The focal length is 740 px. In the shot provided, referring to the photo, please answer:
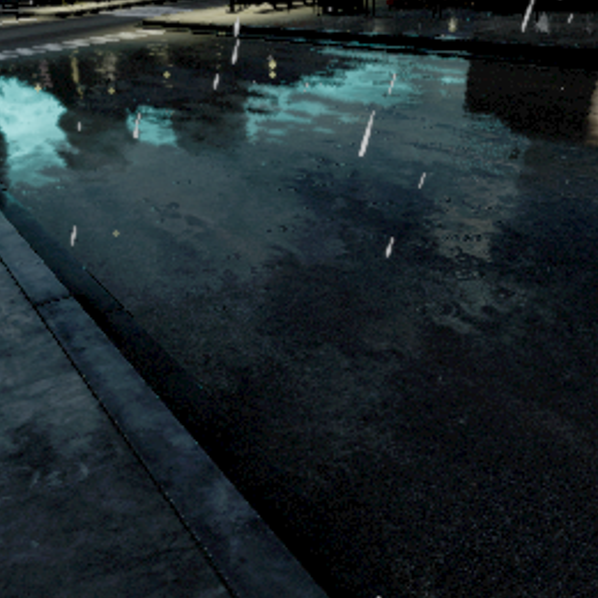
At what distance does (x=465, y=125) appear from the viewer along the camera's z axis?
11698 millimetres

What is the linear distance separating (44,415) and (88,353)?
0.76 meters

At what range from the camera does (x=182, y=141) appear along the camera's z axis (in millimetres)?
12389

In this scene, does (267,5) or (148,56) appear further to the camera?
(267,5)

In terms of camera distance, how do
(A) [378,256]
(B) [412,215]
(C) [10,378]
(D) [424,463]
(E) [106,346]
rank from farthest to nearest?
(B) [412,215], (A) [378,256], (E) [106,346], (C) [10,378], (D) [424,463]

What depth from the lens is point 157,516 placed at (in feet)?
11.0

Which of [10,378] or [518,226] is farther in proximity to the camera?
[518,226]

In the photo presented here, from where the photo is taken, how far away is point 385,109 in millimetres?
13309

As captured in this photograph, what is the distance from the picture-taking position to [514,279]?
6398 mm

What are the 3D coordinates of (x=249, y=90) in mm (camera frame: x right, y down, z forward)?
(-1130, -4167, 16323)

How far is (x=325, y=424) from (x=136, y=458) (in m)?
1.25

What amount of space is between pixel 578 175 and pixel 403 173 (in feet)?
6.40

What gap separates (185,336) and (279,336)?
752 mm

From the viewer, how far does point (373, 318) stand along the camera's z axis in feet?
19.3

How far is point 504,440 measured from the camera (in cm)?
428

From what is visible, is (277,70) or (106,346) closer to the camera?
(106,346)

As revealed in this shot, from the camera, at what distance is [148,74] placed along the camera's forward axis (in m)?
20.1

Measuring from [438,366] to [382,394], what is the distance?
0.52 meters

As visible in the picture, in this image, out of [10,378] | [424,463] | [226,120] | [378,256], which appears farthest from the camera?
[226,120]

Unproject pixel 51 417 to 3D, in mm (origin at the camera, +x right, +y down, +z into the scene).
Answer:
(-1498, 712, 4256)

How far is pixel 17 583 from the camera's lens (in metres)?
2.98

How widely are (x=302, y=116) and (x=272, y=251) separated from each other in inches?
257

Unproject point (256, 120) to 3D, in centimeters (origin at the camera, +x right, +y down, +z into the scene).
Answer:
(-81, -294, 1339)
